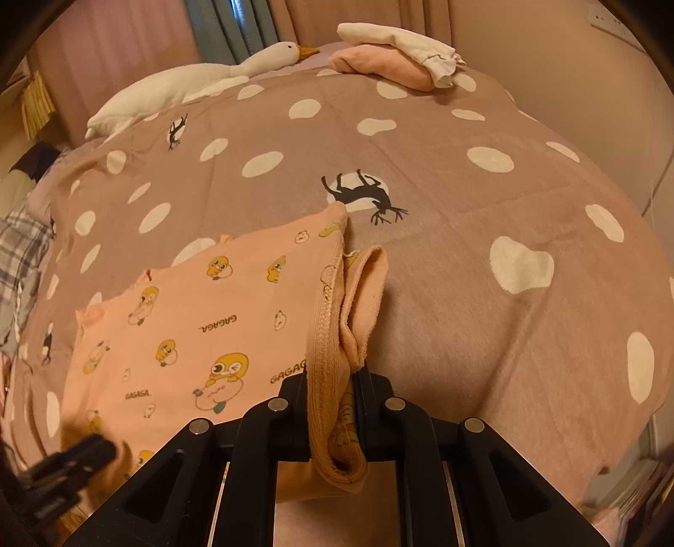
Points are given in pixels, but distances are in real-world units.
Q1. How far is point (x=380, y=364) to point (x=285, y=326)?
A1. approx. 66 mm

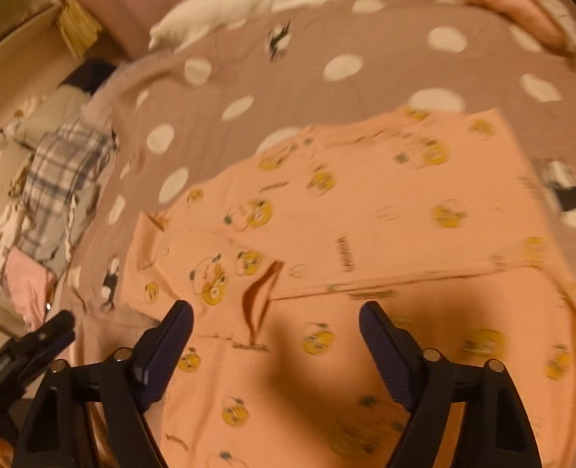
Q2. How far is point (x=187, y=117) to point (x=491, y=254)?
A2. approx. 560 mm

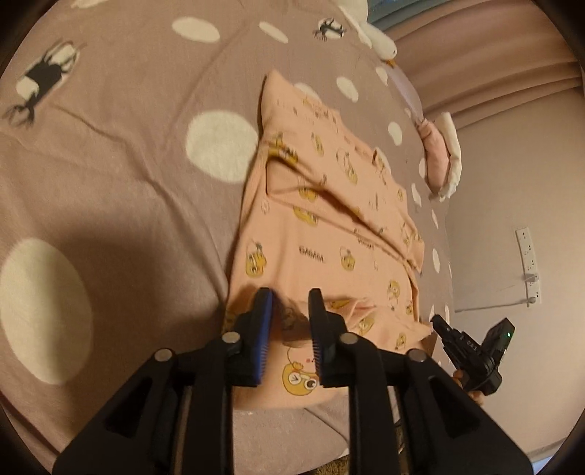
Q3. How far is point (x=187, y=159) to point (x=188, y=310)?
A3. approx. 100 mm

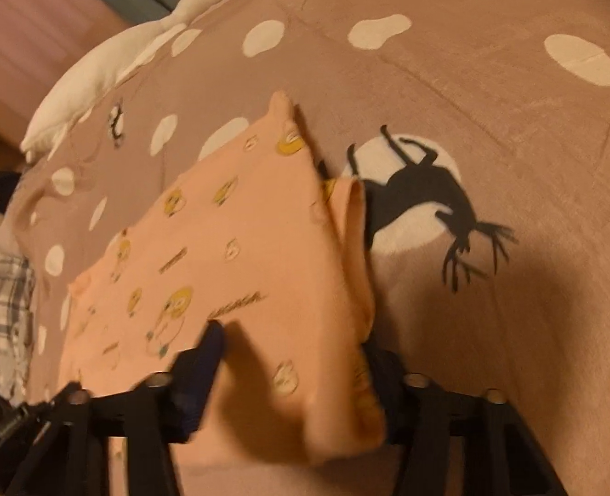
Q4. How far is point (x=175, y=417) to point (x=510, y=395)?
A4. approx. 114 mm

